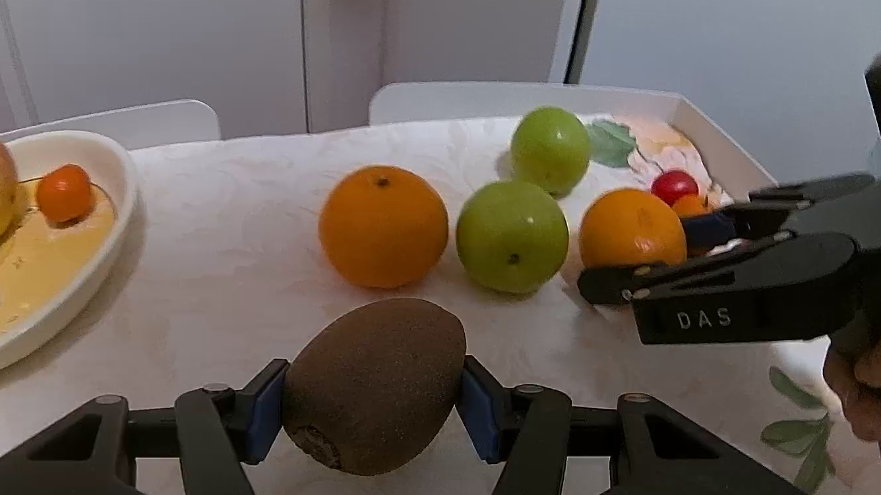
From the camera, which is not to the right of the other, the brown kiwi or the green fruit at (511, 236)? the brown kiwi
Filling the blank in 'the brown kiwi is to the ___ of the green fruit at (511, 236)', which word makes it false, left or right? right
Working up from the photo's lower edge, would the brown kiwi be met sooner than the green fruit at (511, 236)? yes
